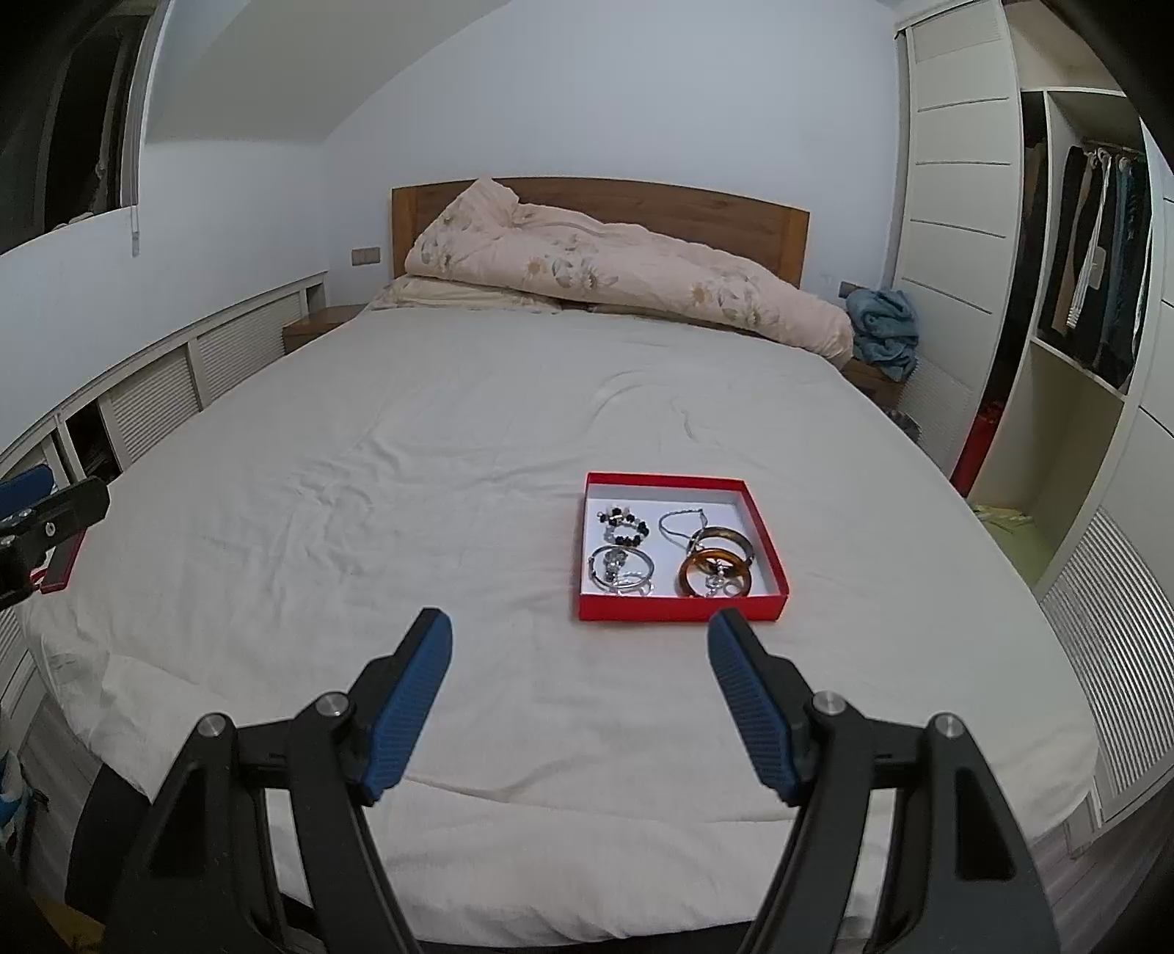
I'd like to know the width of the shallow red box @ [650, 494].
21.7cm

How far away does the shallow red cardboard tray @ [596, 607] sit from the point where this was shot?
40.4cm

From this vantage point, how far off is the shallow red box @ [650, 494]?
57.1cm

